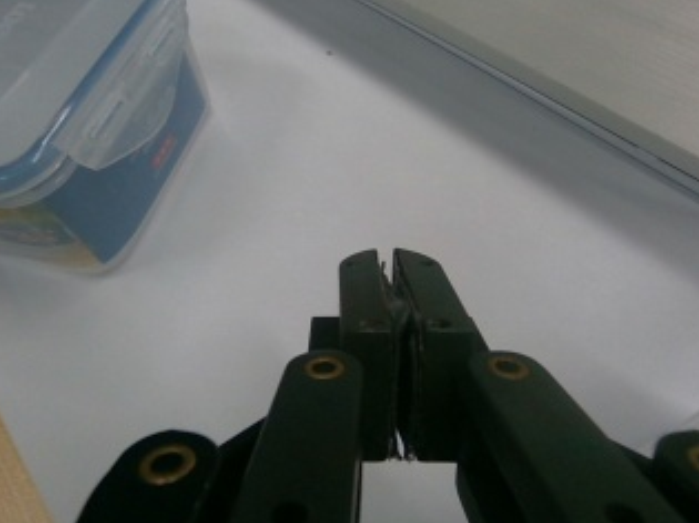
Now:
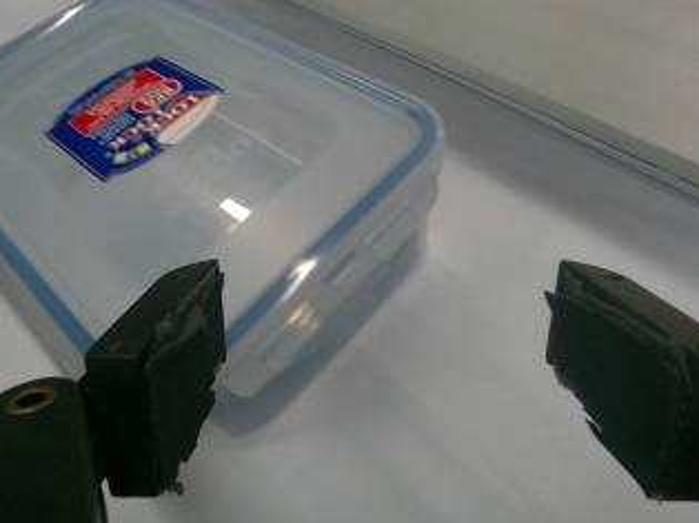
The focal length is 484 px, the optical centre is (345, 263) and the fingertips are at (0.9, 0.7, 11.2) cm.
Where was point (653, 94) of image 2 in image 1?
[642, 76]
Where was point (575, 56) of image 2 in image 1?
[571, 34]
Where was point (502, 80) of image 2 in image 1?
[497, 53]
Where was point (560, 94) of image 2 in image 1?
[553, 70]
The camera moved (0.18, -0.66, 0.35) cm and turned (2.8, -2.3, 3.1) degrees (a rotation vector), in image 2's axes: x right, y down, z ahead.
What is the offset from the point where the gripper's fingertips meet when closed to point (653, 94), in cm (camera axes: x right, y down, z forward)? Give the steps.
Same point in image 1: (642, 76)
Lens distortion: small
With the camera's turn undone = (642, 76) rotated by (-2.8, 2.3, -3.1) degrees = (653, 82)
Shift in y = 82 − 94 = -12 px
Pixels from centre = 82 − 263 = -181 px
Depth = (focal length × move down − pixels from centre × move ahead) ÷ shift = (484 × (-0.66) − (-181) × 0.35) ÷ (-12) = (-319.44 − (-63.35)) ÷ (-12) = -256.09 ÷ (-12) = 21.3 cm
Right of the camera ≈ 13.7 cm
Down from the camera ≈ -7.5 cm
Offset = (right, down, depth) − fingertips = (13.7, -7.5, 21.3) − (0.9, 0.7, 11.2) = (12.8, -8.2, 10.1) cm
Between the fingers? no
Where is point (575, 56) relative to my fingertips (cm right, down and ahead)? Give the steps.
Same point in image 1: (571, 34)
Lens distortion: small
With the camera's turn undone = (571, 34) rotated by (-2.8, 2.3, -3.1) degrees = (578, 46)
Shift in y = 46 − 56 = -10 px
Pixels from centre = 46 − 263 = -217 px
Depth = (focal length × move down − pixels from centre × move ahead) ÷ shift = (484 × (-0.66) − (-217) × 0.35) ÷ (-10) = (-319.44 − (-75.95)) ÷ (-10) = -243.49 ÷ (-10) = 24.3 cm
Right of the camera ≈ 11.7 cm
Down from the camera ≈ -10.5 cm
Offset = (right, down, depth) − fingertips = (11.7, -10.5, 24.3) − (0.9, 0.7, 11.2) = (10.8, -11.2, 13.1) cm
Between the fingers? no
